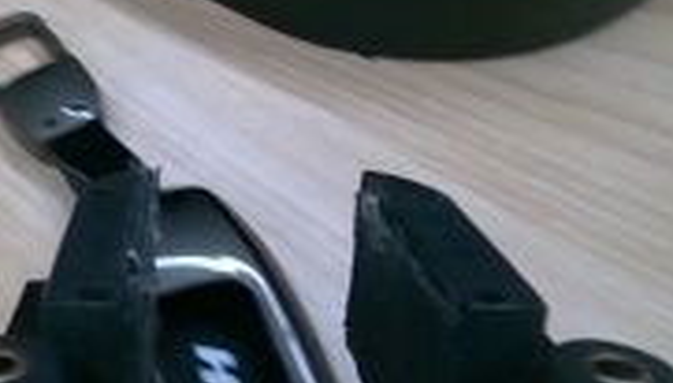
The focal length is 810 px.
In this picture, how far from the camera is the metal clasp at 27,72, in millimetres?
170 mm
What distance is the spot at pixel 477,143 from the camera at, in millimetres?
178 mm
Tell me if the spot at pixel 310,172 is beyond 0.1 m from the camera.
Yes
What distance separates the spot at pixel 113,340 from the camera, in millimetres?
72 mm
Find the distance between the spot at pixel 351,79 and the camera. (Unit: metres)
0.184 m
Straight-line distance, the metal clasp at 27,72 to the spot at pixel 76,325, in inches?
4.5 in
